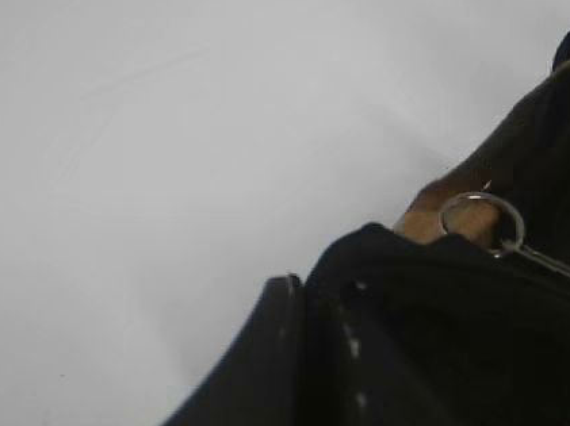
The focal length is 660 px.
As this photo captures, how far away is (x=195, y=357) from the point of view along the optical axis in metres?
0.339

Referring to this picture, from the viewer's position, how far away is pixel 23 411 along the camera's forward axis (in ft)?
1.082

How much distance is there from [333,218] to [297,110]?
0.293 feet

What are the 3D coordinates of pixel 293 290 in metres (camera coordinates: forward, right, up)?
(0.112, 0.001, -0.013)

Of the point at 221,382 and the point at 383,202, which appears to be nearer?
the point at 221,382

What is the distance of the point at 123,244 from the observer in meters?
0.380

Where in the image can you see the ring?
(479,219)

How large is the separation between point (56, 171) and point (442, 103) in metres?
0.250

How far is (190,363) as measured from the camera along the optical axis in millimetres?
337

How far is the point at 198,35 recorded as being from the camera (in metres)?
0.476

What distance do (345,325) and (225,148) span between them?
327 mm

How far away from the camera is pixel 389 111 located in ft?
1.420

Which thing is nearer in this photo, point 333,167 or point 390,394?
point 390,394

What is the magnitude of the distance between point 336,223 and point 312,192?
27mm

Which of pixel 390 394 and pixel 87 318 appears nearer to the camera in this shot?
pixel 390 394

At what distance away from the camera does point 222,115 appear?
0.432 m

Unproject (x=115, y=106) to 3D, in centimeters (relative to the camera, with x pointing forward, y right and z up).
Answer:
(43.9, -11.2, 7.1)

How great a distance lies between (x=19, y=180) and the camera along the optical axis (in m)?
0.404
